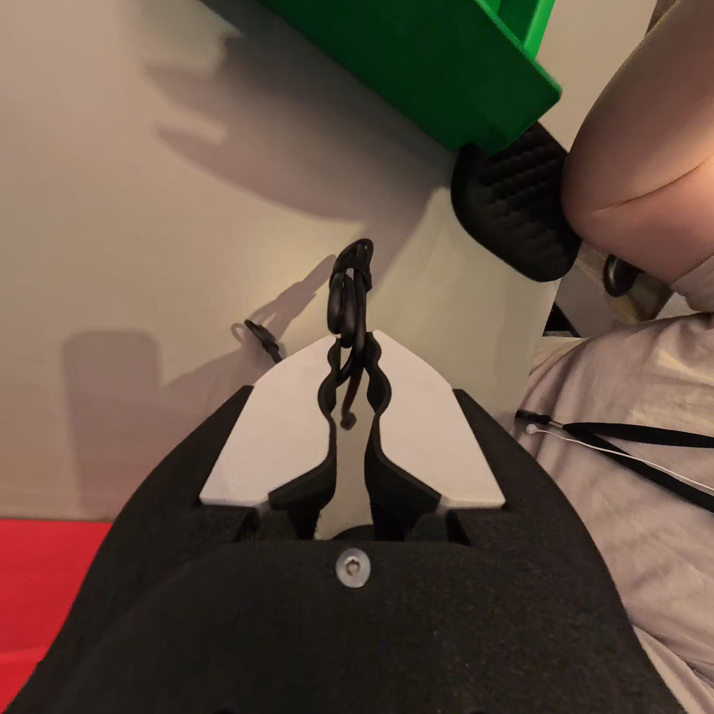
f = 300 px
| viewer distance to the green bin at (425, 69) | 20 cm |
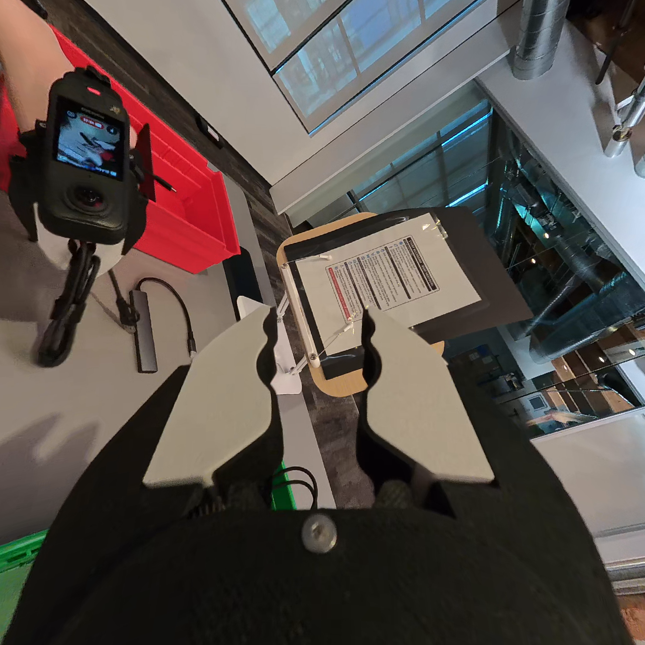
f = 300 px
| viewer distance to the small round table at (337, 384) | 51 cm |
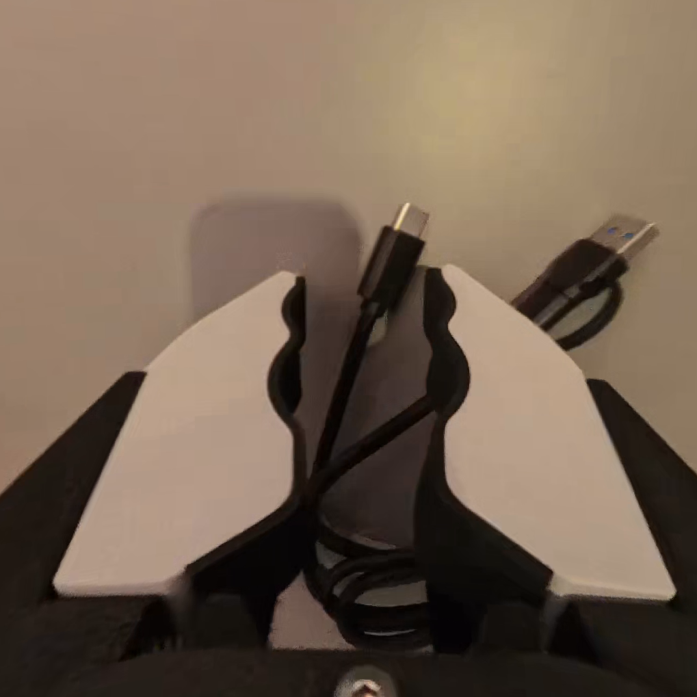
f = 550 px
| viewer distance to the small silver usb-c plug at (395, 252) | 14 cm |
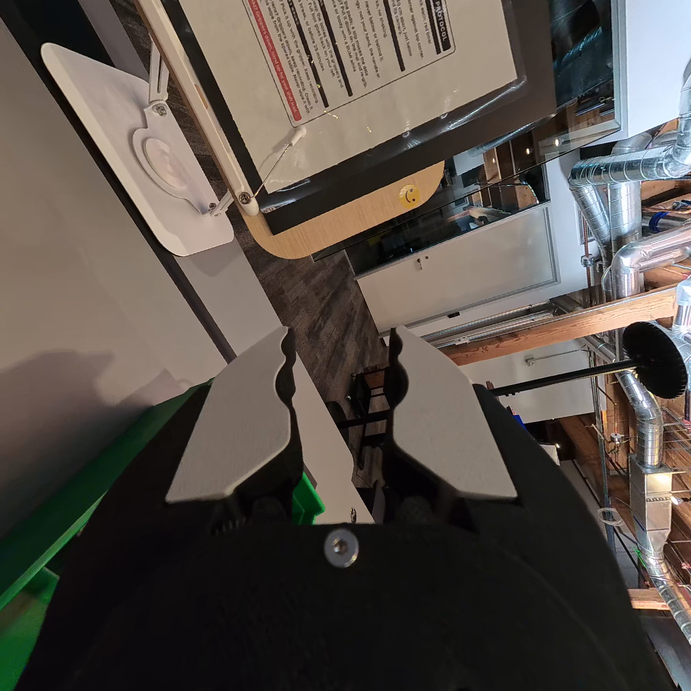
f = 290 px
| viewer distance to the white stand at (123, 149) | 34 cm |
